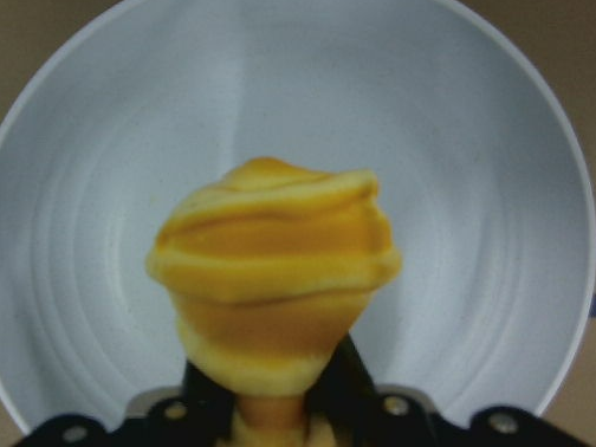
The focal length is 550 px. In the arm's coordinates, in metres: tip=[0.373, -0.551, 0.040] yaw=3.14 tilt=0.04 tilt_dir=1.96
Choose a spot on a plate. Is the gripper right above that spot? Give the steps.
Plate: at (318, 63)
Where the gripper would land: (268, 361)
Gap right in the picture: about 0.021 m
Gap up in the picture: about 0.086 m
Picture right, in the arm's axes = (cos(yaw), sin(yaw)) = (cos(3.14), sin(3.14)) = (-1.000, 0.002)
Picture up, in the arm's axes = (-sin(yaw), cos(yaw)) = (-0.002, -1.000)
Move = gap right * picture right + gap up * picture up = 0.021 * (-1.000, 0.002) + 0.086 * (-0.002, -1.000) = (-0.021, -0.086) m
New position = tip + move = (0.373, -0.551) + (-0.021, -0.086) = (0.352, -0.637) m
Length of the move = sqrt((-0.021)^2 + (-0.086)^2) = 0.089 m
Lined up (within 0.02 m)? 0.089 >= 0.02, so no
